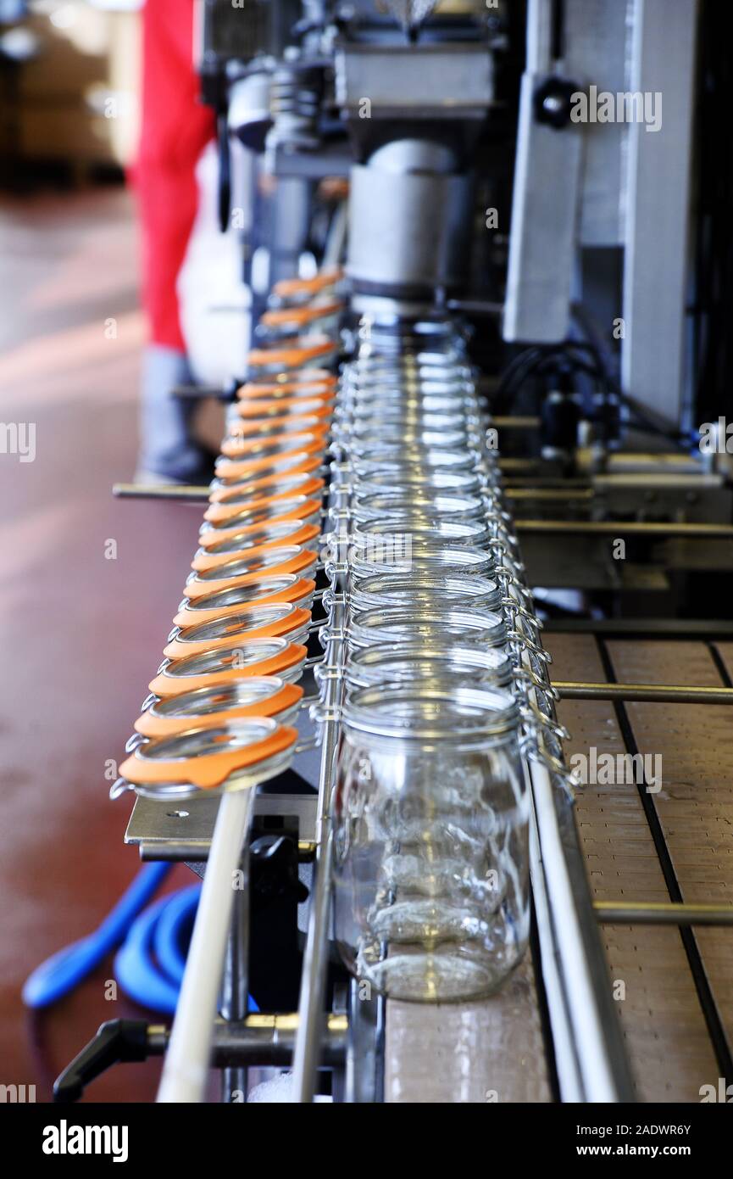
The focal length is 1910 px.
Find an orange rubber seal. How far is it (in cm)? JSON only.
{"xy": [207, 763], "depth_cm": 98.4}
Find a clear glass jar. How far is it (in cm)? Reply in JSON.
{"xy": [431, 842], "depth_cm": 100.0}
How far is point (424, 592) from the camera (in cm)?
108.8
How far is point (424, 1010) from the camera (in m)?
0.956
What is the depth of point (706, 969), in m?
1.036
